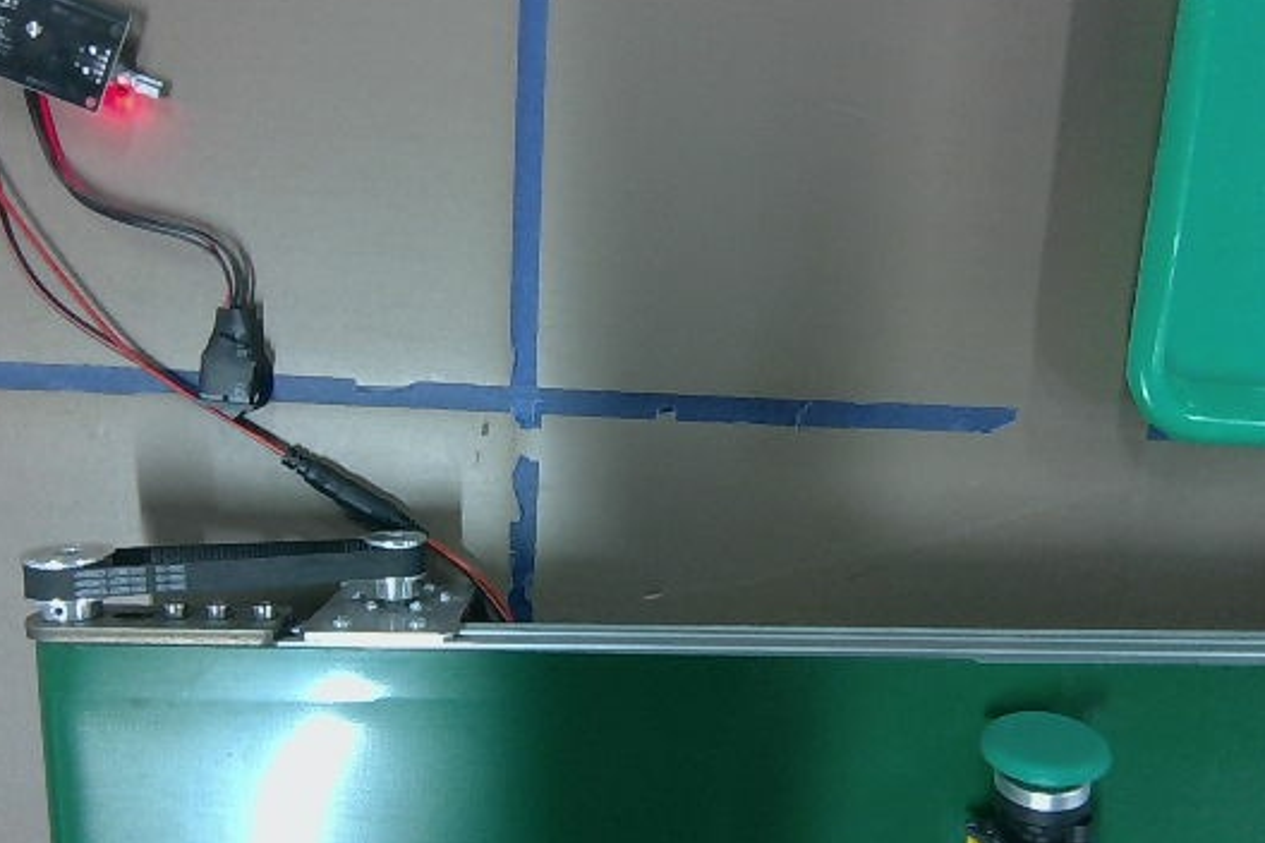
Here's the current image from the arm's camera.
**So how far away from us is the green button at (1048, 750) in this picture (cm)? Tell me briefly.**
The depth of the green button at (1048, 750) is 35.0cm.

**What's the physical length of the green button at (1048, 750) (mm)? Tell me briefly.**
The actual length of the green button at (1048, 750) is close to 39mm.

